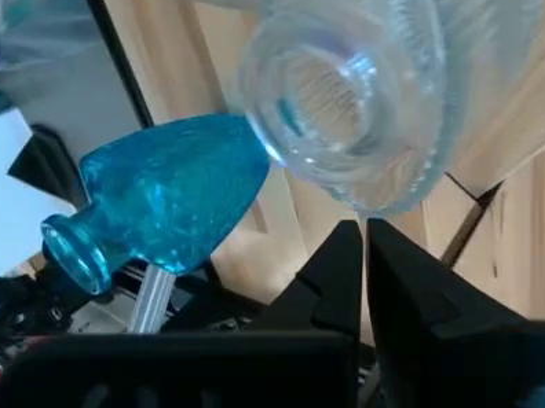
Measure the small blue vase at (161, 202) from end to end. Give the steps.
Actual size ~ 13.0 cm
Endpoints: (45, 241), (267, 167)
Size in pixels = sqrt((267 - 45)**2 + (241 - 167)**2) = 234 px
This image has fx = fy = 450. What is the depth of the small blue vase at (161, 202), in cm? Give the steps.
Depth = focal length * actual size / size in pixels = 450 * 13.0 / 234 = 25.0 cm
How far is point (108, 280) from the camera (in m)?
0.225
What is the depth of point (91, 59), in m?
0.372
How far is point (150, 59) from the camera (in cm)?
32.1
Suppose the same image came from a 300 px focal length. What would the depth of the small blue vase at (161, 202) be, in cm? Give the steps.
Depth = focal length * actual size / size in pixels = 300 * 13.0 / 234 = 16.7 cm
